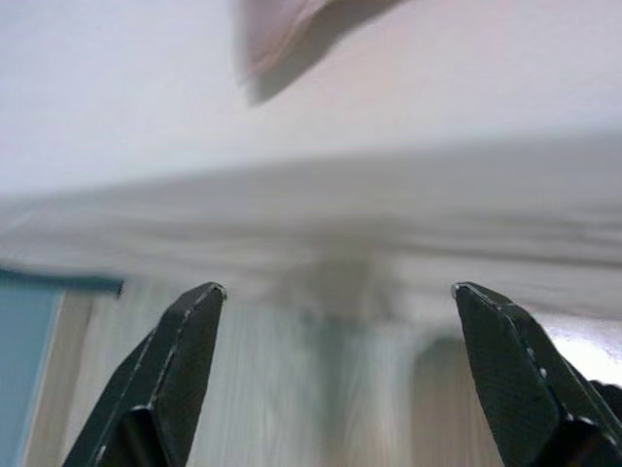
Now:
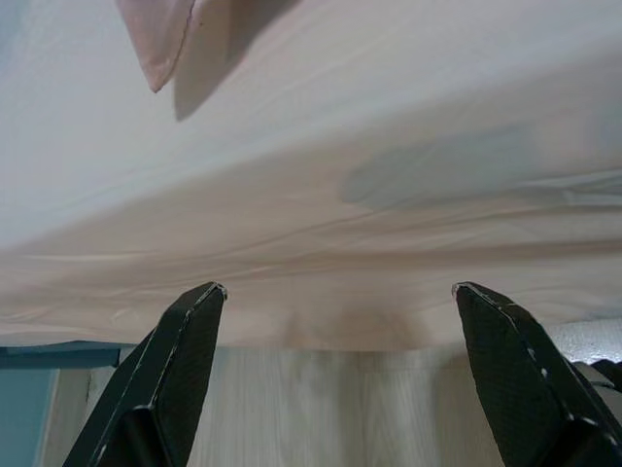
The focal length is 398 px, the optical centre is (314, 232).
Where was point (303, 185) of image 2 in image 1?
[358, 183]
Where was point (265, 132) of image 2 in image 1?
[333, 134]
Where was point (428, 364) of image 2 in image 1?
[416, 333]
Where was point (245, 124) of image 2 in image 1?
[315, 122]
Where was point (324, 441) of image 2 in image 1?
[311, 389]
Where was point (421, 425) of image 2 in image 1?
[401, 386]
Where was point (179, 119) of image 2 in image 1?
[251, 104]
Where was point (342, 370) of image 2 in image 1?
[335, 328]
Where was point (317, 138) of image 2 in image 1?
[380, 147]
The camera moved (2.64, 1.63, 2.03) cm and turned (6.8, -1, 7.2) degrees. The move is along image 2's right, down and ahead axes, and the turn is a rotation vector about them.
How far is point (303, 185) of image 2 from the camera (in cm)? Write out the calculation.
Match in image 1: (358, 183)
Lens distortion: small
Corrected for the turn = (358, 183) rotated by (-6.8, 1, -7.2) degrees = (361, 225)
Parallax in x = 361 - 303 = 58 px
Pixels from centre = 361 - 314 = 47 px
Depth = (focal length * move right - pixels from centre * move ahead) / parallax = (398 * 2.64 - 47 * 2.03) / 58 = (1050.72 - 95.41) / 58 = 955.31 / 58 = 16.5 cm
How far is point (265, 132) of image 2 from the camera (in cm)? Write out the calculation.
Match in image 1: (333, 134)
Lens distortion: small
Corrected for the turn = (333, 134) rotated by (-6.8, 1, -7.2) degrees = (330, 181)
Parallax in x = 330 - 265 = 65 px
Pixels from centre = 330 - 314 = 16 px
Depth = (focal length * move right - pixels from centre * move ahead) / parallax = (398 * 2.64 - 16 * 2.03) / 65 = (1050.72 - 32.48) / 65 = 1018.24 / 65 = 15.7 cm
